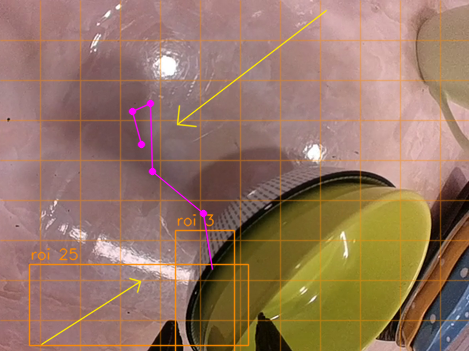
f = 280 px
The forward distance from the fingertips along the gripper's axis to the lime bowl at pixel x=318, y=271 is 4.4 cm.
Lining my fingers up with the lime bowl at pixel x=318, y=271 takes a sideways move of 5.4 cm to the right.
